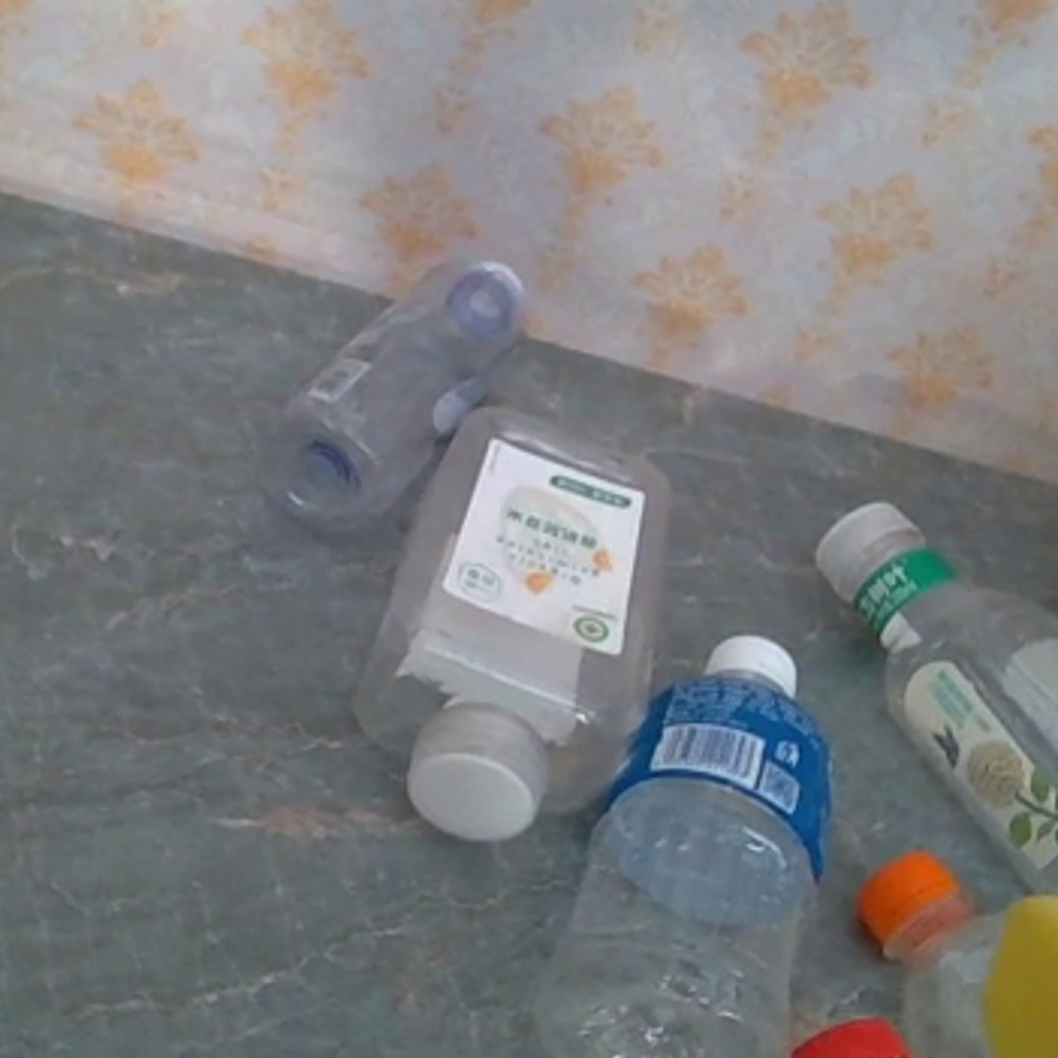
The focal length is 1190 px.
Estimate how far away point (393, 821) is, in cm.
36.7
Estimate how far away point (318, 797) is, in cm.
36.6
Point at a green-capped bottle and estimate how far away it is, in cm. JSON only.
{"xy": [1002, 724], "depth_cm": 41.1}
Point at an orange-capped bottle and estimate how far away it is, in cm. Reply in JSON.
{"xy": [911, 899], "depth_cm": 36.3}
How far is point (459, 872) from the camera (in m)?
0.36
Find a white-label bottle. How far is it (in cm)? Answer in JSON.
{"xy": [525, 580], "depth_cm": 38.8}
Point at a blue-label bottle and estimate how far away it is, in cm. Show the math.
Location: (715, 785)
Edges: (589, 859), (811, 902)
Size in the image = sqrt((811 - 589)**2 + (902 - 859)**2) = 226 px
Physical size ~ 6.0 cm
Depth = focal length * physical size / size in the image = 1190 * 6.0 / 226 = 31.6 cm
